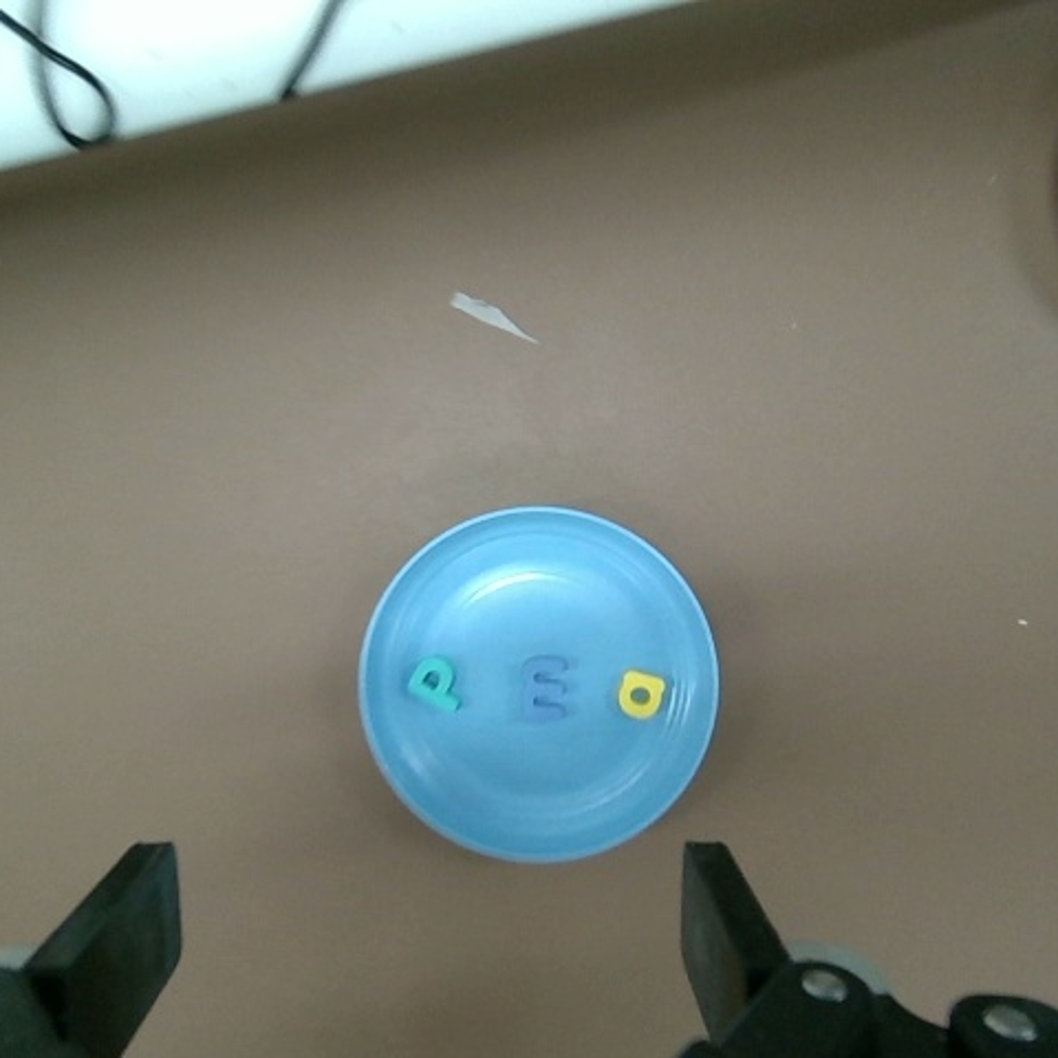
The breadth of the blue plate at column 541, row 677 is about 19.8 cm.
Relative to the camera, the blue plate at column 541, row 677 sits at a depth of 49.0 cm.
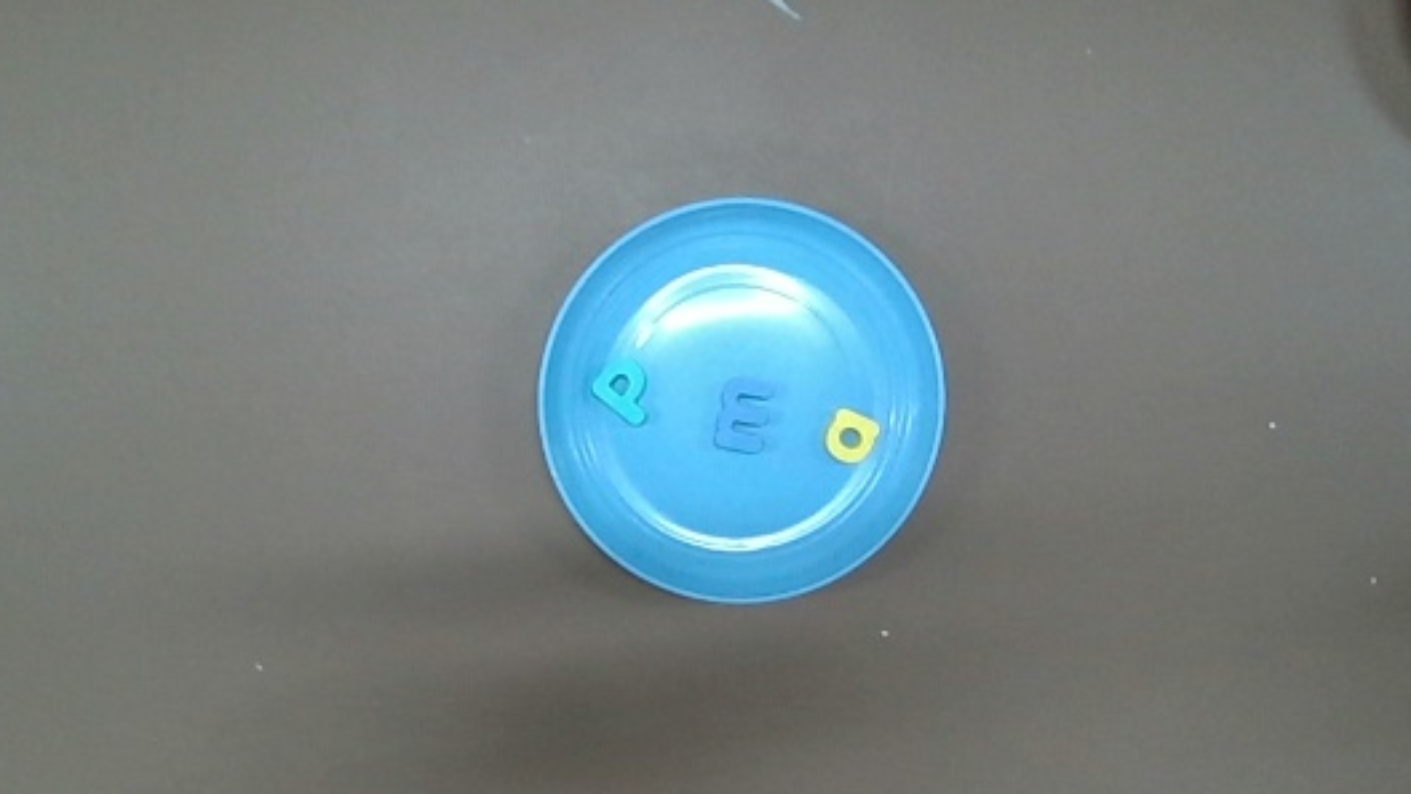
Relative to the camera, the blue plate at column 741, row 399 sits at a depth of 52.4 cm.
